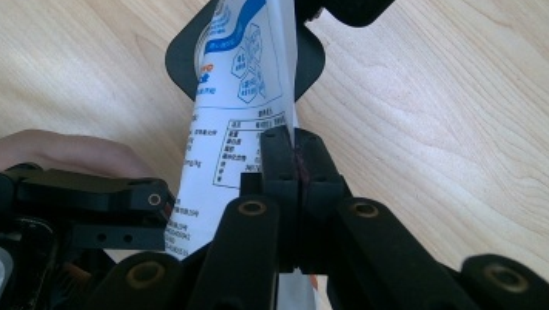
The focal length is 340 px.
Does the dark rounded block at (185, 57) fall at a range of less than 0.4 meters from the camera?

yes

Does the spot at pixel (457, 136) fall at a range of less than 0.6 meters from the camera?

yes

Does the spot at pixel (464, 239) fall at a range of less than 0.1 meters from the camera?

no

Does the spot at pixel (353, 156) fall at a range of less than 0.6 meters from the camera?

yes

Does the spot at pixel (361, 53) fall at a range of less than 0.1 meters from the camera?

no

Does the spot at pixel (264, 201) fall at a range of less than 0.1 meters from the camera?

yes

